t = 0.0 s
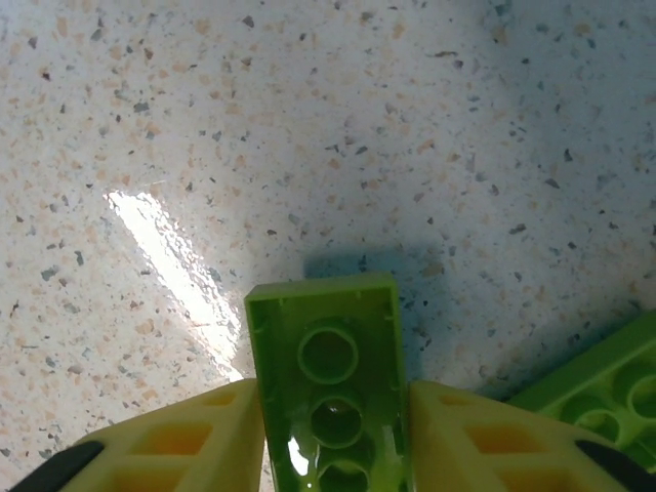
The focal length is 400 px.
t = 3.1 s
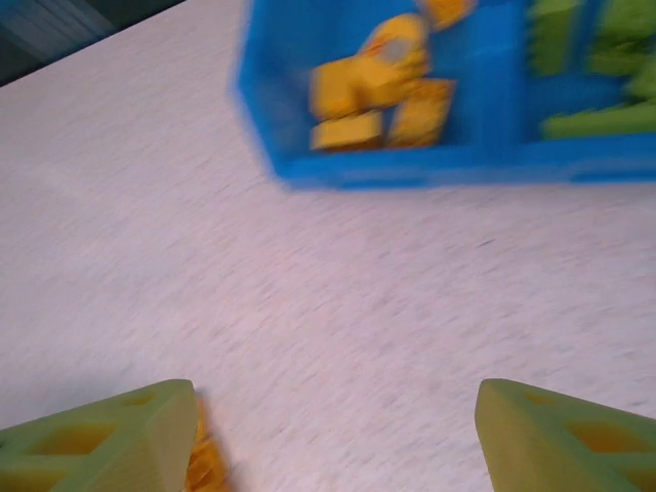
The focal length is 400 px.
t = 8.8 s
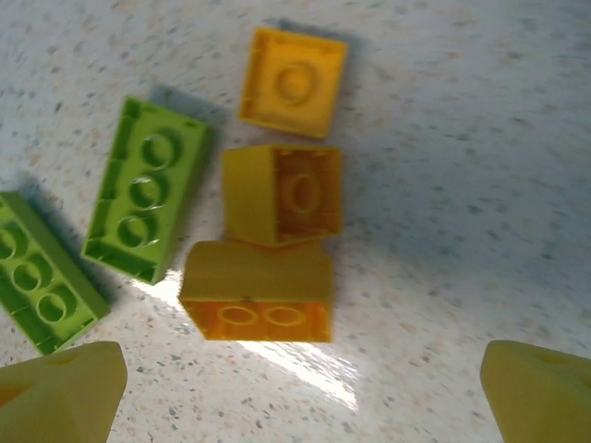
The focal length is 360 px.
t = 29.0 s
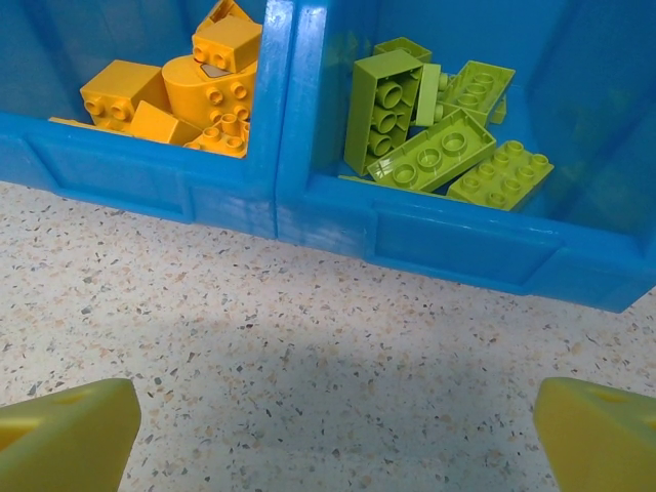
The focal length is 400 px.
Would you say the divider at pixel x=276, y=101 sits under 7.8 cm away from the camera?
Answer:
no
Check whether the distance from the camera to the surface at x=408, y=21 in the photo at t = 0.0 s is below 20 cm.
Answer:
yes
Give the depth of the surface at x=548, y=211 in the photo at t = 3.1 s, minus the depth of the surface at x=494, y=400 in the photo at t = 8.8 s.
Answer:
18.0 cm
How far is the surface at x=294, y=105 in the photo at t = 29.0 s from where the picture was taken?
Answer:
14.7 cm
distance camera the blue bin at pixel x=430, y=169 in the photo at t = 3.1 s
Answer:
25.3 cm
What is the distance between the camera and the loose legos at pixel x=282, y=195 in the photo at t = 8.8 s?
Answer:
11.7 cm
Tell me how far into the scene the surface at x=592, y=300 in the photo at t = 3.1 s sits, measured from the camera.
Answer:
24.7 cm
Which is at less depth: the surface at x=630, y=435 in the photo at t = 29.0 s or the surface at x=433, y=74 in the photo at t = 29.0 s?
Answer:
the surface at x=630, y=435 in the photo at t = 29.0 s
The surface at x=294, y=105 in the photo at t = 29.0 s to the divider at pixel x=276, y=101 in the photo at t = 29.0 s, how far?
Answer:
0.7 cm
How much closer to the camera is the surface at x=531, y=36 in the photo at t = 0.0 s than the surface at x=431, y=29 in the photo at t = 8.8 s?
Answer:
3.0 cm
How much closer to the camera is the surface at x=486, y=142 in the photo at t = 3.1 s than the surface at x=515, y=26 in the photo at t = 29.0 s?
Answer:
6.7 cm
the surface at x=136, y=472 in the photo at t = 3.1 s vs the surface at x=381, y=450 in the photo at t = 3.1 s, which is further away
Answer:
the surface at x=381, y=450 in the photo at t = 3.1 s
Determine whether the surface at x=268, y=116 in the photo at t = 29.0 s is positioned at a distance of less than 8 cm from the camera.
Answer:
no
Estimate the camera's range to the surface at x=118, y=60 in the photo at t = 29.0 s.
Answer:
25.0 cm
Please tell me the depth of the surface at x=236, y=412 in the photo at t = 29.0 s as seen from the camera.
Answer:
15.8 cm
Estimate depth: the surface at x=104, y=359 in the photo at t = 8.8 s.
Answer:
8.5 cm
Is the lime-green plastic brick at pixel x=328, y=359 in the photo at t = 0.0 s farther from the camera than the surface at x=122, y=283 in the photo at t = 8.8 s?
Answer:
no
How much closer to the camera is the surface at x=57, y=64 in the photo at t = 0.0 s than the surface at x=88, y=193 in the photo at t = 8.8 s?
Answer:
4.7 cm
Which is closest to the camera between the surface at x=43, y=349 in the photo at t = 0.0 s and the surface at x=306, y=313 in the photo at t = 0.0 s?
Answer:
the surface at x=306, y=313 in the photo at t = 0.0 s
